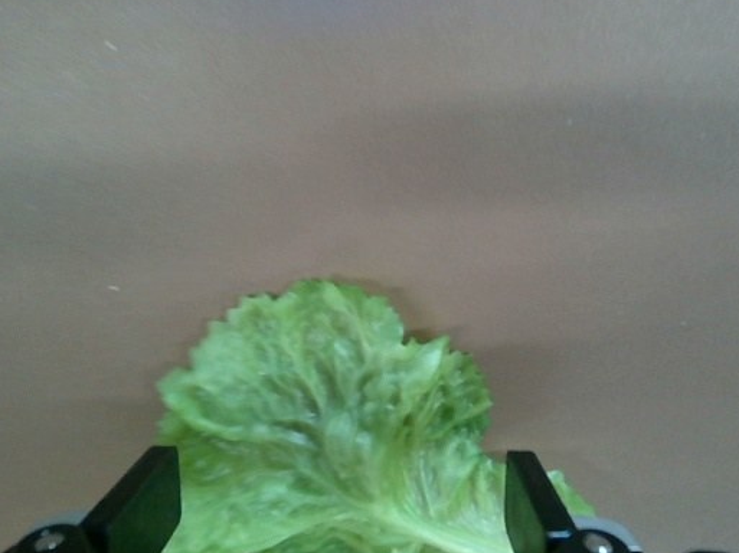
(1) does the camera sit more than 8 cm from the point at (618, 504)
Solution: Yes
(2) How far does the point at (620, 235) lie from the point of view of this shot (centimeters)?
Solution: 17.8 cm.
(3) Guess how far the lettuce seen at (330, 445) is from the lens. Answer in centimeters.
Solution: Close to 17.8 cm.
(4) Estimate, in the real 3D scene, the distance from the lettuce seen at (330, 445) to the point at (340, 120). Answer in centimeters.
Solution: About 10.1 cm, straight-line.
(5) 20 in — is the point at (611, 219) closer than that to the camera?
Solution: Yes
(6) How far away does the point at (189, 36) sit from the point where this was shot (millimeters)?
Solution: The point at (189, 36) sits about 156 mm away.
